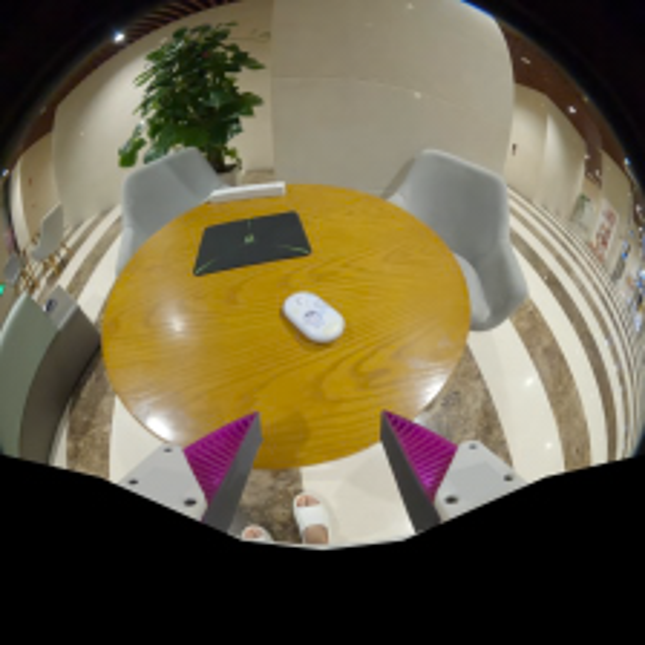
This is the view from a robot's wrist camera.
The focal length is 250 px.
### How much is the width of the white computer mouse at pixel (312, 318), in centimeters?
~5.6 cm

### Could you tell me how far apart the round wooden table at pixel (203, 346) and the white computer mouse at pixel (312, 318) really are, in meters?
~0.174 m

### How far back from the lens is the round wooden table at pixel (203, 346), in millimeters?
~354 mm

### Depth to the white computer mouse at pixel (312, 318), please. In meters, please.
~0.363 m

